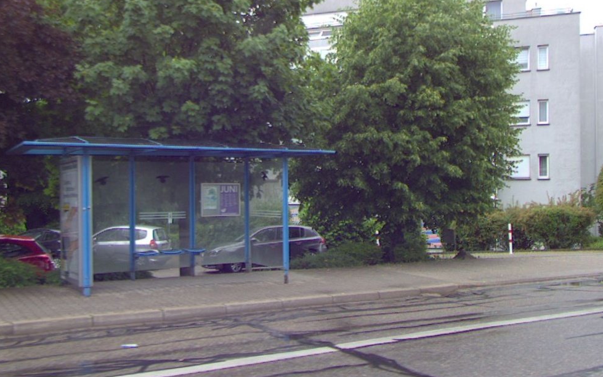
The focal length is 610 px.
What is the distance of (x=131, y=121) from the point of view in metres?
10.5

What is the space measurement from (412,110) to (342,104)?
165 cm

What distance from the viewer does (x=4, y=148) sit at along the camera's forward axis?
455 inches

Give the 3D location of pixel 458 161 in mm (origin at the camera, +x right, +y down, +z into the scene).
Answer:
(3829, -638, 15476)

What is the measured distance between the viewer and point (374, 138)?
1501 cm

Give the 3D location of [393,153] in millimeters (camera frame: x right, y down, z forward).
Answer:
(2130, -790, 14492)

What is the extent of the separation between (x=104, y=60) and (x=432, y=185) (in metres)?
8.18

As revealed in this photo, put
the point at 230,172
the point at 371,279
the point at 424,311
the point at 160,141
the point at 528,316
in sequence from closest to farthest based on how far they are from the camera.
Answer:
the point at 528,316 → the point at 424,311 → the point at 160,141 → the point at 371,279 → the point at 230,172

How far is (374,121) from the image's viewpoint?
14.9m

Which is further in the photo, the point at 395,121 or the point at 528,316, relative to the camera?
the point at 395,121

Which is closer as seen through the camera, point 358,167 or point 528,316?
point 528,316

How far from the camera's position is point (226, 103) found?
36.5 feet

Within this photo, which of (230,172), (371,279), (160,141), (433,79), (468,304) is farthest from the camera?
(433,79)

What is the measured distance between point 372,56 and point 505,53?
3491 millimetres

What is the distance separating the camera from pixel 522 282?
12.1m

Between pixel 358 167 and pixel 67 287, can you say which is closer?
pixel 67 287

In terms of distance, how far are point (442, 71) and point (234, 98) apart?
571cm

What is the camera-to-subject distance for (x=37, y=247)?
13.2 m

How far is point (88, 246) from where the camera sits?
9.37 m

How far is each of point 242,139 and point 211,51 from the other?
2064 mm

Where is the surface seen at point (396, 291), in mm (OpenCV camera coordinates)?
(1634, 1733, 10835)

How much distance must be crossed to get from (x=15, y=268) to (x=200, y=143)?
13.0 ft

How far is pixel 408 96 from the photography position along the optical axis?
14863 millimetres
